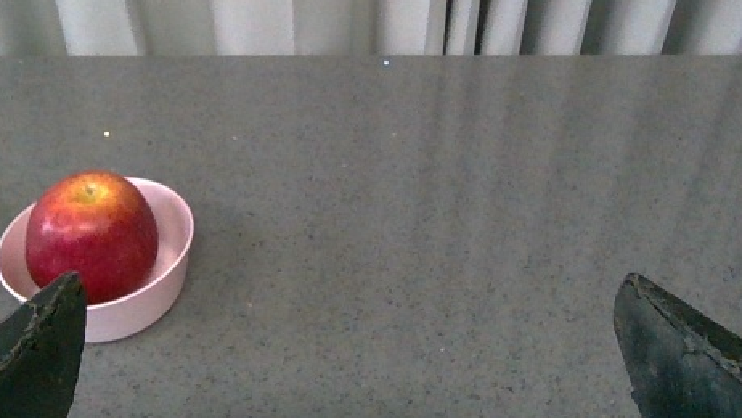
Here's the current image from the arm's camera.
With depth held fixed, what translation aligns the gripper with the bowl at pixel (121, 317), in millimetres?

111 millimeters left, 200 millimeters down

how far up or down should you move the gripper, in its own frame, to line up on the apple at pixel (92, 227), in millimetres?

152 millimeters down

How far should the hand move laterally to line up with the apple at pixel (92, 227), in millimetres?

126 millimeters left

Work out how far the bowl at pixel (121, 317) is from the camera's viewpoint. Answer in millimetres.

Approximately 369 millimeters

